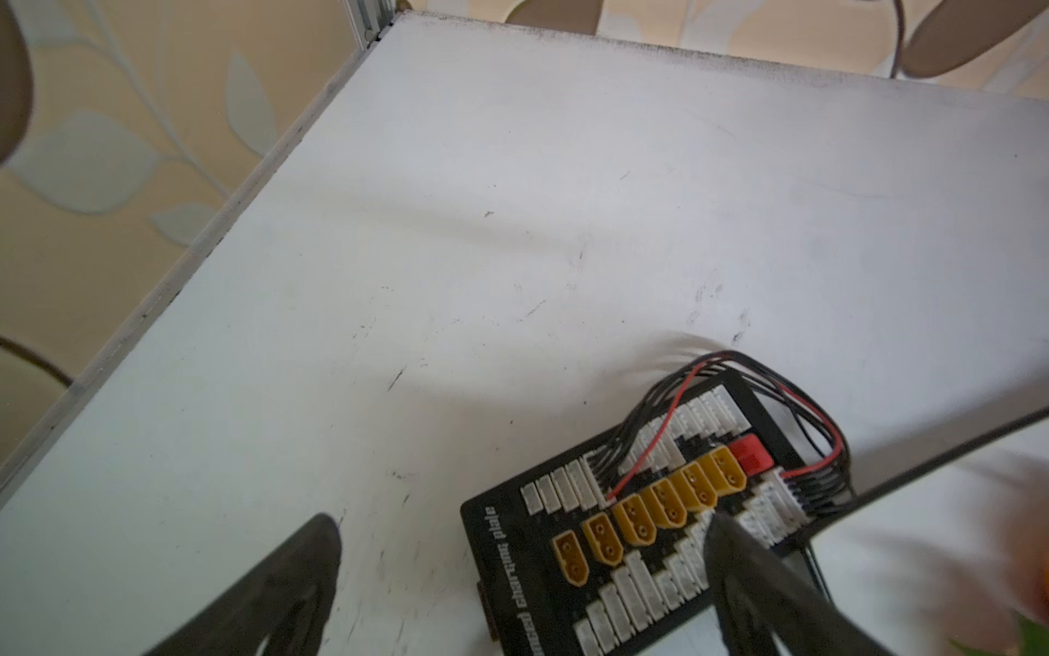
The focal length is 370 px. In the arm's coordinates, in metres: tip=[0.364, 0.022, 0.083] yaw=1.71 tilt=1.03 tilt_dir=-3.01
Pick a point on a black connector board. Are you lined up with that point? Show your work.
Black connector board: pixel (559, 597)
Going straight down, the gripper lands at: (518, 549)
Offset right in the picture ≈ 0.015 m
Offset up in the picture ≈ -0.014 m
Picture right, in the arm's axes = (cos(yaw), sin(yaw)) = (cos(1.71), sin(1.71)) = (-0.139, 0.990)
Picture up, in the arm's axes = (-sin(yaw), cos(yaw)) = (-0.990, -0.139)
Move = offset right · picture right + offset up · picture up = 0.015 · (-0.139, 0.990) + (-0.014) · (-0.990, -0.139) = (0.012, 0.017) m
Target = tip + move = (0.364, 0.022) + (0.012, 0.017) = (0.376, 0.039) m
Distance to move = √(0.012² + 0.017²) = 0.021 m
Lined up (within 0.02 m)? 0.021 ≥ 0.02, so no
